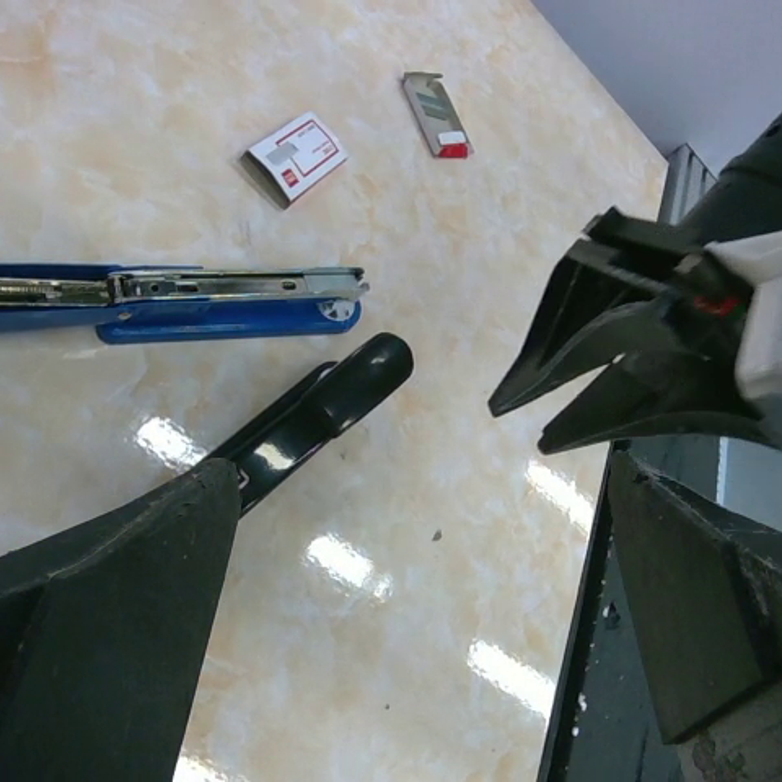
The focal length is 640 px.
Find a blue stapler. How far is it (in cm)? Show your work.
Pixel: (155, 302)
Endpoints: (127, 267), (127, 342)
Size in pixels = 342 - 267 = 75 px
True size ~ 3.5 cm
Depth = focal length * true size / size in pixels = 640 * 3.5 / 75 = 29.9 cm
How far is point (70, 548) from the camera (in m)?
0.091
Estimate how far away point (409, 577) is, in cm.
35.9
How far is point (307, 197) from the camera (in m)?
0.410
